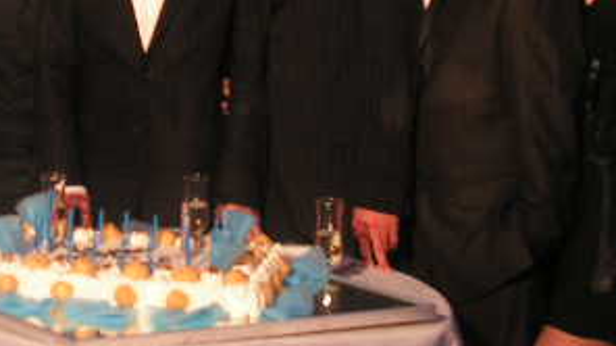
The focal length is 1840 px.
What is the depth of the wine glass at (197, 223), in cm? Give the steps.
Edges: (194, 174), (194, 262)
Physical span ≈ 16.3 cm
Span in the image = 262 − 174 = 88 px
Distance from the camera = focal length × physical span / span in the image = 1840 × 16.3 / 88 = 340.8 cm
